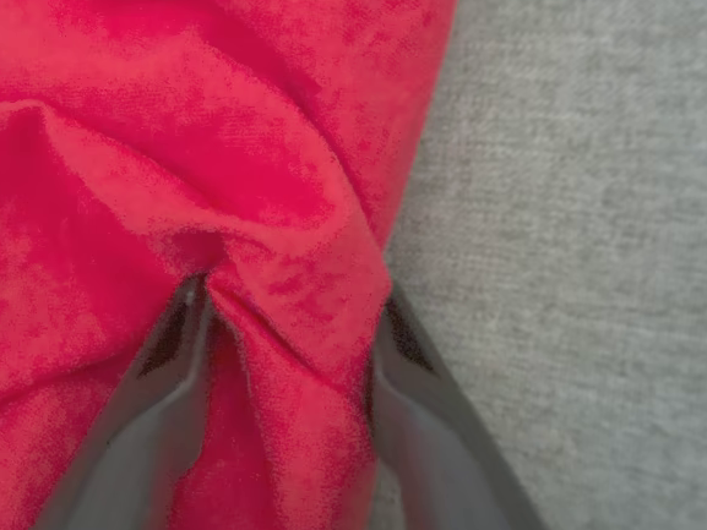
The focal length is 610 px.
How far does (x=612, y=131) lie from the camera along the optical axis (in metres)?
0.096

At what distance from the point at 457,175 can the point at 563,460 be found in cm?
4.5

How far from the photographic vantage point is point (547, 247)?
0.313 ft

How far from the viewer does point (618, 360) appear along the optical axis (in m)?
0.092

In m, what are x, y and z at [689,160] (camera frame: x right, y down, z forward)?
(0.048, -0.015, 0.094)

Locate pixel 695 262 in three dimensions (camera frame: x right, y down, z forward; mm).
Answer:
(48, 0, 92)

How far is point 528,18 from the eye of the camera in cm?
10.0

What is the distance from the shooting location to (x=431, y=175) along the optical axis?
0.100 metres

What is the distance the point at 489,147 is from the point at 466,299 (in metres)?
0.024

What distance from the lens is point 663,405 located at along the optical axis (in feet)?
0.297

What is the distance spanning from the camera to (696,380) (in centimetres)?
9.0

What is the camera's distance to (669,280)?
92 mm

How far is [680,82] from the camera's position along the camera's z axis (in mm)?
95

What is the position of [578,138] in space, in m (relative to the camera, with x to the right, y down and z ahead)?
(0.034, -0.019, 0.097)

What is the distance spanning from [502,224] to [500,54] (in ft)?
0.092
